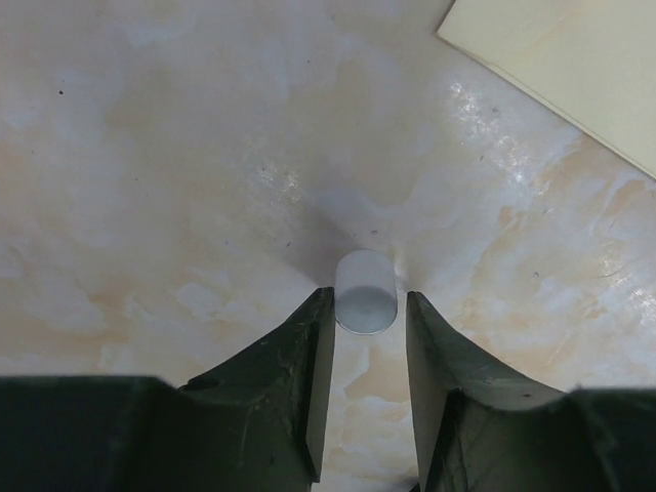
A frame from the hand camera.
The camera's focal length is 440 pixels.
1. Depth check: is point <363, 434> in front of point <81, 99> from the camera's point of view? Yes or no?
no
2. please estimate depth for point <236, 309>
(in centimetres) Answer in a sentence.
The scene depth at point <236, 309> is 16 centimetres.
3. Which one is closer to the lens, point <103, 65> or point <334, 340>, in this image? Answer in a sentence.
For point <103, 65> versus point <334, 340>, closer to the camera is point <103, 65>.
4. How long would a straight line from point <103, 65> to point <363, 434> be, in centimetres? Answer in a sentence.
Taking depth into account, point <103, 65> and point <363, 434> are 17 centimetres apart.
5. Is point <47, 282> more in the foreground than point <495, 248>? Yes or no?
no
